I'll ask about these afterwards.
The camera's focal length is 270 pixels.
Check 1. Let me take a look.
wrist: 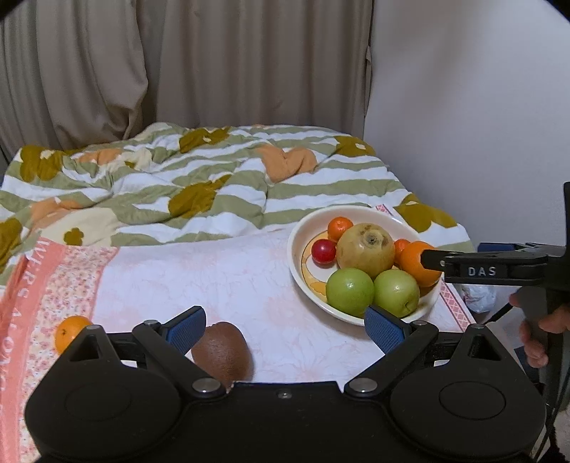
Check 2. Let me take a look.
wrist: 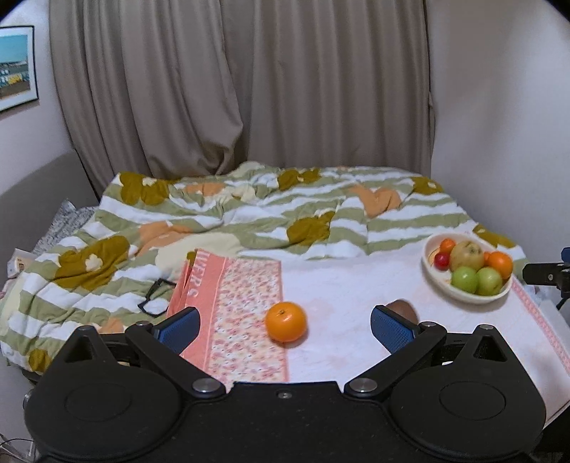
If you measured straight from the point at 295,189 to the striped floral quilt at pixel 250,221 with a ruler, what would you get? 12.5 inches
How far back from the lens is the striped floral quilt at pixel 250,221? 38.4 inches
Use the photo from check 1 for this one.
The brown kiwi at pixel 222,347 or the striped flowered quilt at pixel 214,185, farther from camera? the striped flowered quilt
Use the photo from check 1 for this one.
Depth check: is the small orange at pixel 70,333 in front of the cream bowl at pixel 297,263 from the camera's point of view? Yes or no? yes
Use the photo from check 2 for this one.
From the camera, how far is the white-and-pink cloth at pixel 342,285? 17.5 inches
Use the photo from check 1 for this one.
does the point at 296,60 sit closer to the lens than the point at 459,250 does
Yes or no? no
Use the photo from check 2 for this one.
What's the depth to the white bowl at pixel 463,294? 13.9 inches
